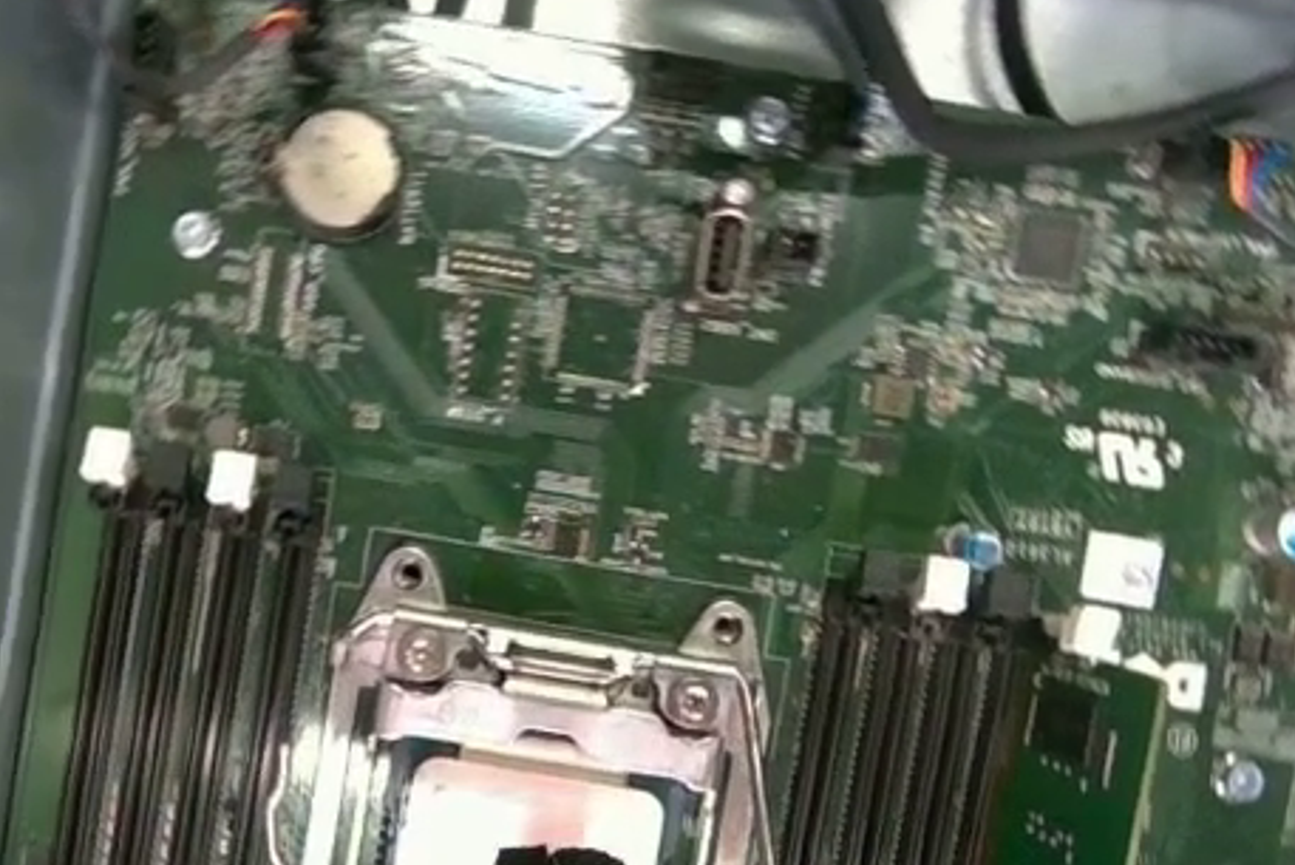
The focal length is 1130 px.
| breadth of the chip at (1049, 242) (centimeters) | 1.2 |
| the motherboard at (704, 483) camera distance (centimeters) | 19.5 |
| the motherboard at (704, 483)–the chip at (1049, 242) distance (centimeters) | 7.3 |
